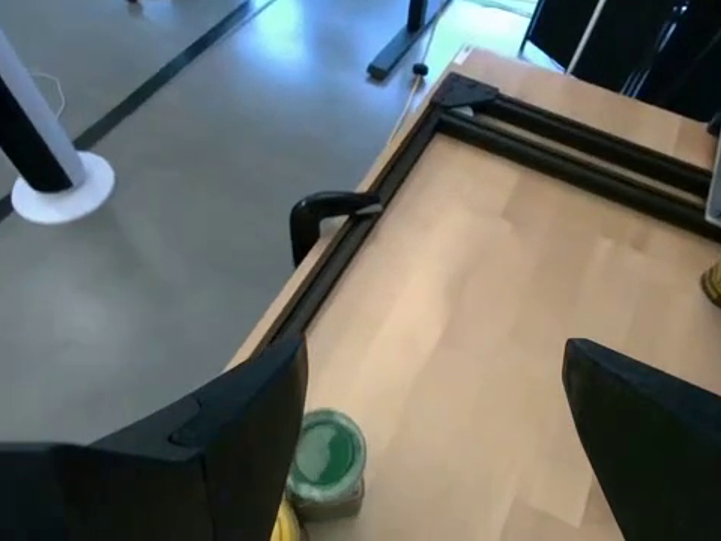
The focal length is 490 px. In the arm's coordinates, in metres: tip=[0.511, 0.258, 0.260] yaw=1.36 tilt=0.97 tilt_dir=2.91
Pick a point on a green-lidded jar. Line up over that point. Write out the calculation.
Green-lidded jar: pixel (328, 457)
Going straight down, the gripper lands at: (380, 533)
Error right in the picture: about -0.031 m
Error up in the picture: about 0.019 m
Picture right, in the arm's axes = (cos(yaw), sin(yaw)) = (cos(1.36), sin(1.36)) = (0.209, 0.978)
Picture up, in the arm's axes = (-sin(yaw), cos(yaw)) = (-0.978, 0.209)
Move = error right * picture right + error up * picture up = -0.031 * (0.209, 0.978) + 0.019 * (-0.978, 0.209) = (-0.025, -0.026) m
Target = tip + move = (0.511, 0.258) + (-0.025, -0.026) = (0.486, 0.232) m
Distance to move = sqrt((-0.025)^2 + (-0.026)^2) = 0.036 m
Lined up already (within 0.02 m)? 0.036 >= 0.02, so no
